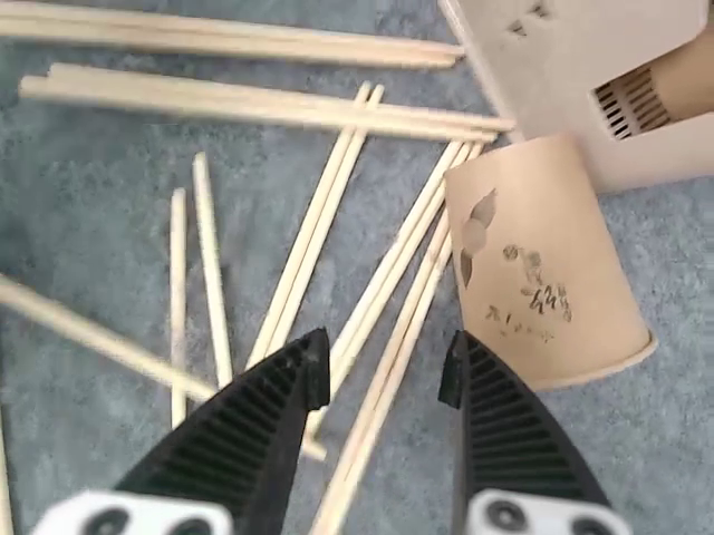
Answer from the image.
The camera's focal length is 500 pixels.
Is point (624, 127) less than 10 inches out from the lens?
yep
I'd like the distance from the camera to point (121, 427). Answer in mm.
approximately 198 millimeters
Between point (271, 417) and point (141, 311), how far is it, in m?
approximately 0.123 meters
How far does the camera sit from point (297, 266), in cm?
approximately 21.6 centimeters
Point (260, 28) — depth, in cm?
approximately 21.1 centimeters
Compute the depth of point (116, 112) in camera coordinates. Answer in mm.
approximately 197 millimeters
